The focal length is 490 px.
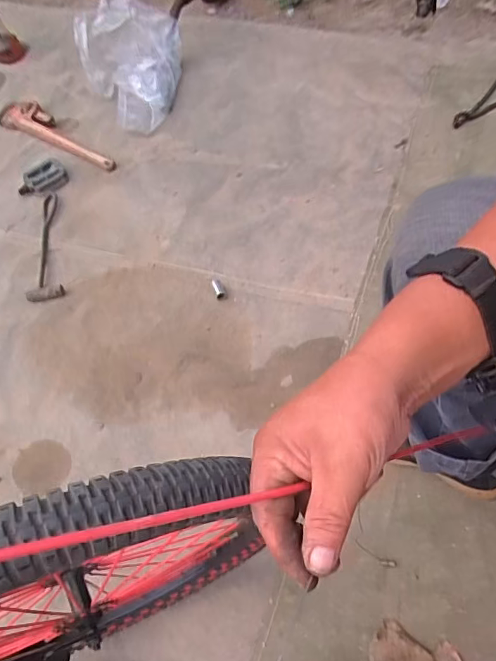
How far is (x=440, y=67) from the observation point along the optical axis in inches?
49.67

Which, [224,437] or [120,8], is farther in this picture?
[120,8]

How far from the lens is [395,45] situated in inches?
52.76

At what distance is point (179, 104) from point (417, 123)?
23.06 inches

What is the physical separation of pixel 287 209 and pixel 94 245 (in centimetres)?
42.6

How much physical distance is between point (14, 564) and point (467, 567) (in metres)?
0.633

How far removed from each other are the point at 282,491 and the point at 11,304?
96.5cm

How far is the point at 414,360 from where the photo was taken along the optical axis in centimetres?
27.3

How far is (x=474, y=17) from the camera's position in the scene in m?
1.288

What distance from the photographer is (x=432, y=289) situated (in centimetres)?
29.1

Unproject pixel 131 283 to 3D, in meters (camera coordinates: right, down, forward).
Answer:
(-0.237, -0.077, 1.069)

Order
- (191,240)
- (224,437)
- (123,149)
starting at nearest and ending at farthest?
1. (224,437)
2. (191,240)
3. (123,149)

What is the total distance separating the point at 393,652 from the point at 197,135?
1.178 m

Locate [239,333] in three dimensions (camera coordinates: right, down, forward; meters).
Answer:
(-0.014, 0.020, 0.957)

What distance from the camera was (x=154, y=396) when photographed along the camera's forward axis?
900 millimetres

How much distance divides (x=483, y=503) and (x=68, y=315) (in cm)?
86.2

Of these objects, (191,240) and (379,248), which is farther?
(191,240)

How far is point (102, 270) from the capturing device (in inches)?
43.54

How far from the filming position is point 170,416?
0.863 m

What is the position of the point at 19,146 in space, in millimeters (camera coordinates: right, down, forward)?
(-561, -425, 1389)

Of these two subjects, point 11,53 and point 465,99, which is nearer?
point 465,99

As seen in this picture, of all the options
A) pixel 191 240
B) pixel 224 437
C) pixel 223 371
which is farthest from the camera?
pixel 191 240

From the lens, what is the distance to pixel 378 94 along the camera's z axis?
4.128 ft
